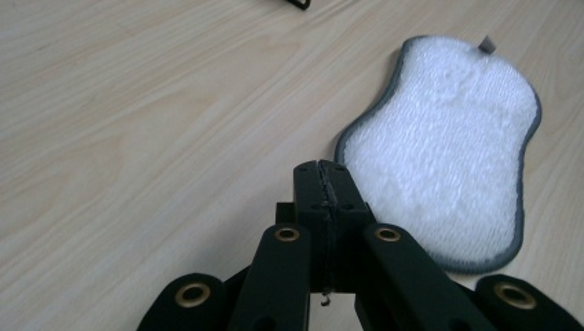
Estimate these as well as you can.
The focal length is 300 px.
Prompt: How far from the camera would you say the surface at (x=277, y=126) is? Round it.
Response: It's 18 cm away.

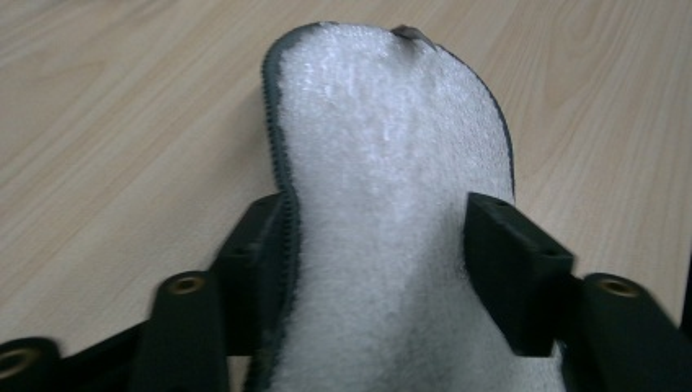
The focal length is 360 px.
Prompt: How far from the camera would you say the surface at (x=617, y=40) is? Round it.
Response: It's 18 cm away.

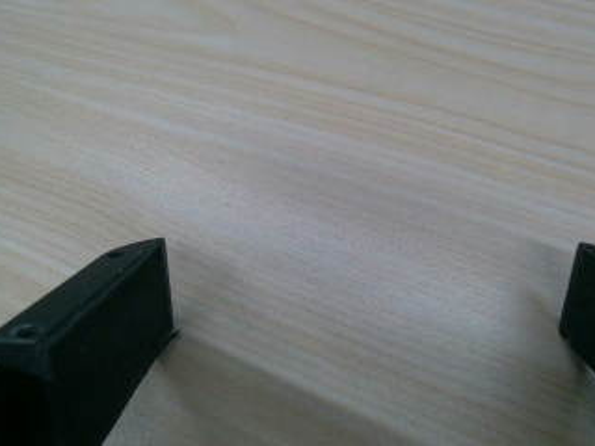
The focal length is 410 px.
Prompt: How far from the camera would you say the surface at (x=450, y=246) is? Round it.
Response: It's 11 cm away.

